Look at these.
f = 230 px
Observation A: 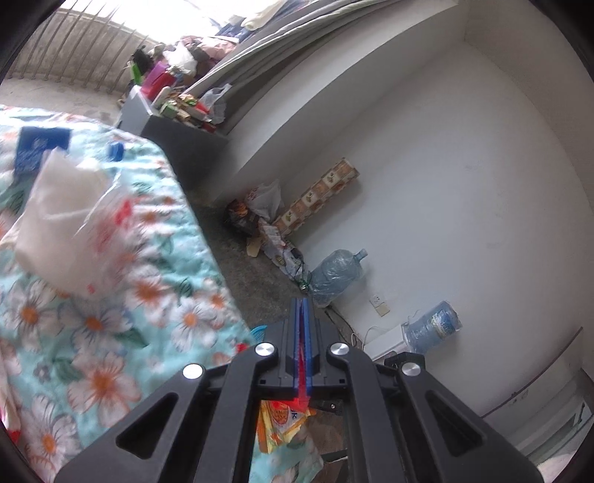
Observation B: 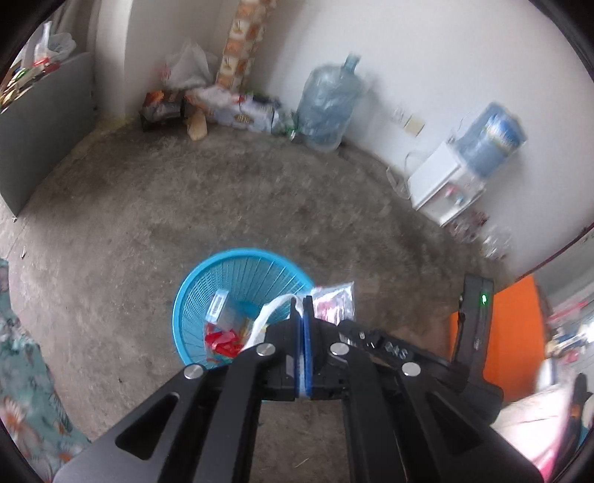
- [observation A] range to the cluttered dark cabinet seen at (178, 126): 78.8 cm
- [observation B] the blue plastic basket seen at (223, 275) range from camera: 39.6 cm
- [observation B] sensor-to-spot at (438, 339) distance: 73.5 cm
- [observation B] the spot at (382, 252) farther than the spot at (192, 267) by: 28.8 cm
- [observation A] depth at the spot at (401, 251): 155.8 cm
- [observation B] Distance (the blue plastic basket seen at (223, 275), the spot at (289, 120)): 84.4 cm
